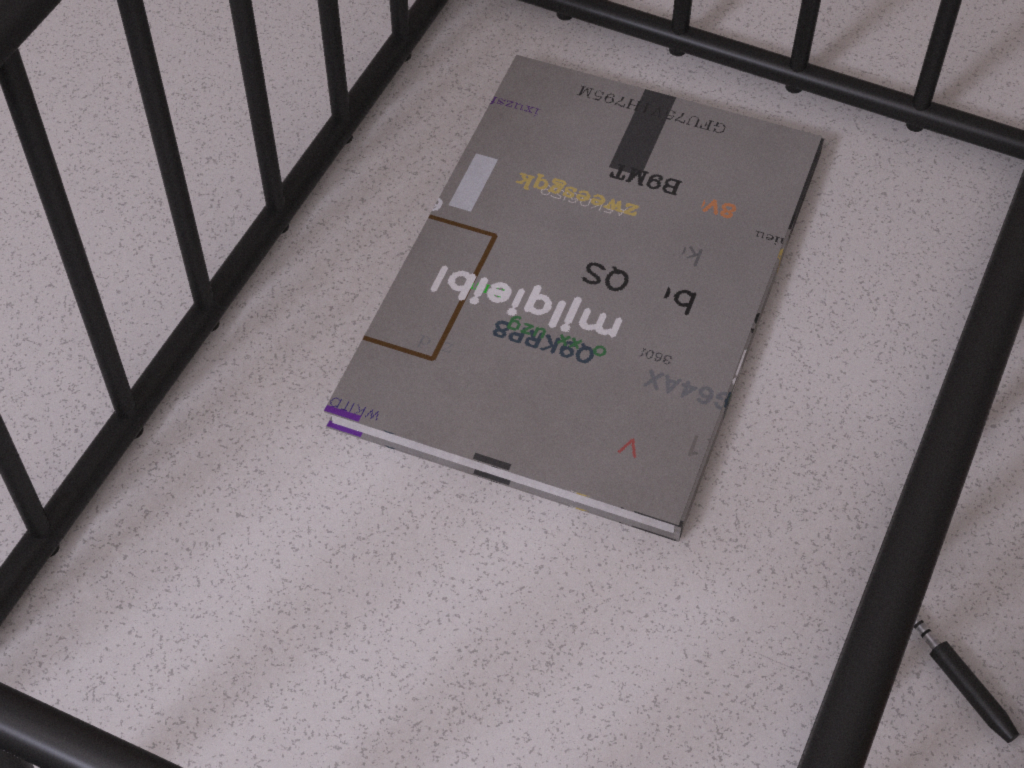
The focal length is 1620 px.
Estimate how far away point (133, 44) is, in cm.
46.2
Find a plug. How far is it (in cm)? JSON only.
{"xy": [968, 684], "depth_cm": 48.8}
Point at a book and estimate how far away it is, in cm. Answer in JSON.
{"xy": [583, 295], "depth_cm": 57.0}
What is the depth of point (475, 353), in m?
0.555
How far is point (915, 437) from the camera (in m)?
0.548
